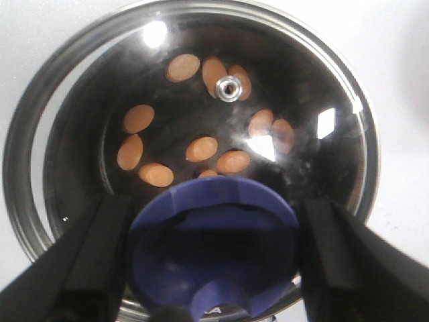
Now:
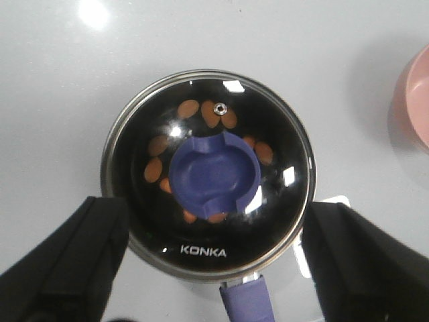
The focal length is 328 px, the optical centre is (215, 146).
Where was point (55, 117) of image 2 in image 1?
out of view
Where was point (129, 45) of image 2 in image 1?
out of view
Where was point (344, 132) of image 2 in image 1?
[390, 113]
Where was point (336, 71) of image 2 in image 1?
[394, 26]
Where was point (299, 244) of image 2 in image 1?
hidden
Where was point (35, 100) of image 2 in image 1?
out of view
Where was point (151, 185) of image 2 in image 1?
[127, 173]
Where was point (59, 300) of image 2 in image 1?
on the gripper
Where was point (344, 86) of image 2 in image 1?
[401, 49]
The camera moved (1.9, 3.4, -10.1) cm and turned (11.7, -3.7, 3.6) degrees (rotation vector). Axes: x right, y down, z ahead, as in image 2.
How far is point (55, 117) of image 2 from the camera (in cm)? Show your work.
Match in image 1: out of view, so can't triangulate
Estimated depth ≈ 34.2 cm
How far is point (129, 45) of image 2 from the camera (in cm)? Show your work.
Match in image 1: out of view, so can't triangulate
Estimated depth ≈ 35.1 cm
